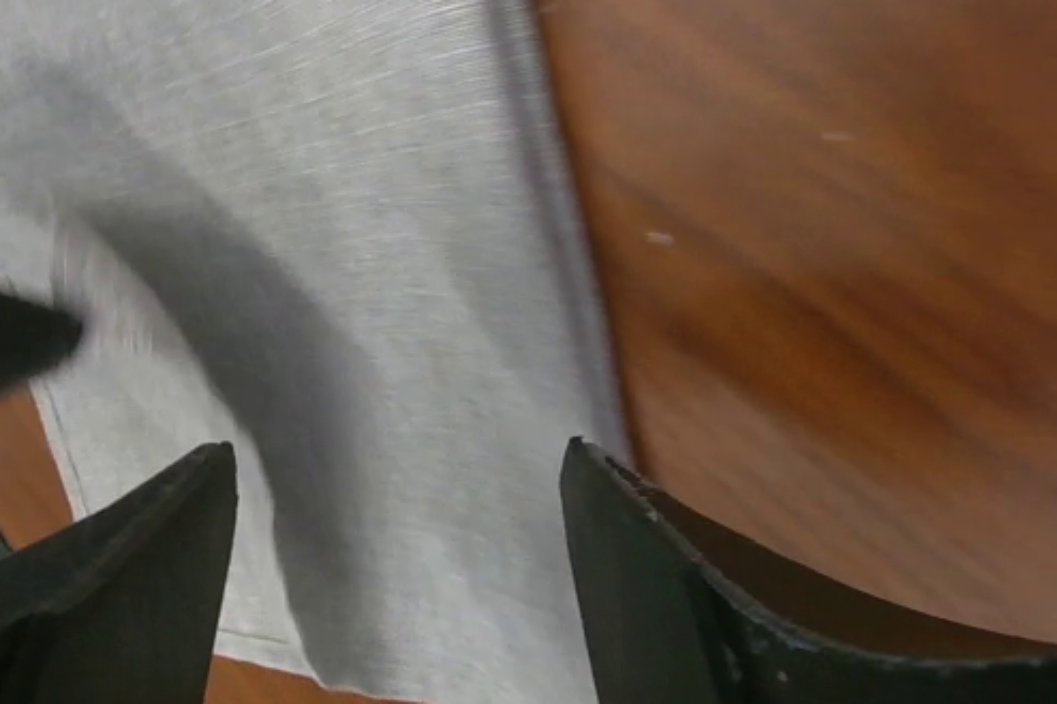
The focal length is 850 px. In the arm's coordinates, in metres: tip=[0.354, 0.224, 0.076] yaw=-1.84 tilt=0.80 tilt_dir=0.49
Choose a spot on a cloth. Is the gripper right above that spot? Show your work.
Cloth: at (227, 114)
Spot straight below the gripper: (548, 368)
Error right in the image ≈ -0.098 m
Error up in the image ≈ 0.055 m
Image right, in the arm's axes = (cos(yaw), sin(yaw)) = (cos(-1.84), sin(-1.84)) = (-0.266, -0.964)
Image up, in the arm's axes = (-sin(yaw), cos(yaw)) = (0.964, -0.266)
Move = error right × image right + error up × image up = -0.098 × (-0.266, -0.964) + 0.055 × (0.964, -0.266) = (0.079, 0.080) m
Goal = tip + move = (0.354, 0.224) + (0.079, 0.080) = (0.433, 0.304) m
Length of the move = √(0.079² + 0.080²) = 0.112 m
Lined up (within 0.02 m)? 0.112 ≥ 0.02, so no
